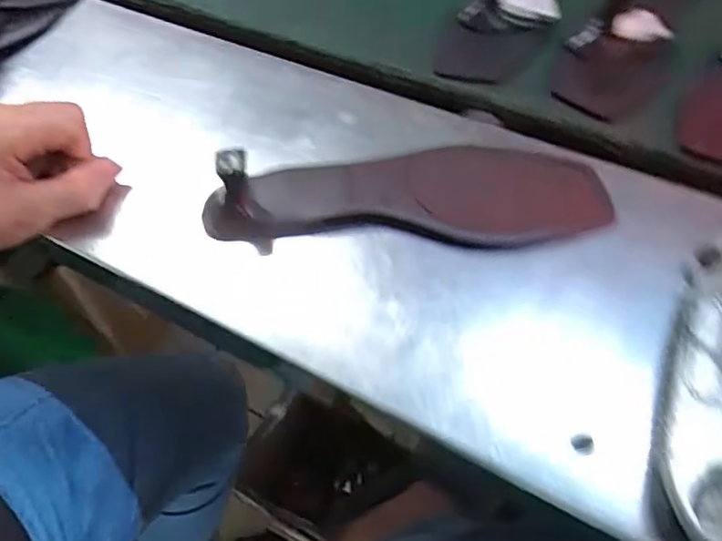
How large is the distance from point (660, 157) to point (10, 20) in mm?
474

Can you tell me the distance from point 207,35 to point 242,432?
422mm

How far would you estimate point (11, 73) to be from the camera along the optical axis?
0.455 m

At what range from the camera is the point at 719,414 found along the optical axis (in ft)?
0.825

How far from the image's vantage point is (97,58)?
1.492 feet

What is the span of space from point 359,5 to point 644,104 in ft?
1.961

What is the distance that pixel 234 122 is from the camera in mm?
395

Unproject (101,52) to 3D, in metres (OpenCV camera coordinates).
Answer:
(-0.199, -0.167, 0.466)

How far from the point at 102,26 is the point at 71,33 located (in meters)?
0.026

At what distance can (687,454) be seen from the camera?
248 mm

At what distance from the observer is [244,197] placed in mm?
340

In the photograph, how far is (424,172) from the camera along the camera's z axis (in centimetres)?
36.0

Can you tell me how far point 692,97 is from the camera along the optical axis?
0.426 m

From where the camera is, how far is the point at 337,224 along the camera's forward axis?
34.6 cm

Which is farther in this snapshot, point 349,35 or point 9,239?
point 349,35

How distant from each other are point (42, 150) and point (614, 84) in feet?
1.233

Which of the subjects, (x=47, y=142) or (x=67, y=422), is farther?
(x=67, y=422)

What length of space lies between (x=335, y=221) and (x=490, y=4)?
0.800 ft

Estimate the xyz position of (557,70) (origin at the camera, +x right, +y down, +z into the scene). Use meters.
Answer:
(0.147, -0.150, 0.455)

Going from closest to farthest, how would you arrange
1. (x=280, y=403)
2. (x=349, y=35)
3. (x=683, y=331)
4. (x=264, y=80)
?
(x=683, y=331)
(x=264, y=80)
(x=280, y=403)
(x=349, y=35)

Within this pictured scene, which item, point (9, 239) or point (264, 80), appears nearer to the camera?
point (9, 239)

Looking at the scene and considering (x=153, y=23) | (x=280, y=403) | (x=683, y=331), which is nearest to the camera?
(x=683, y=331)

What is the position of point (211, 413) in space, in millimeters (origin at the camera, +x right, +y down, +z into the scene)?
(-163, 157, 665)
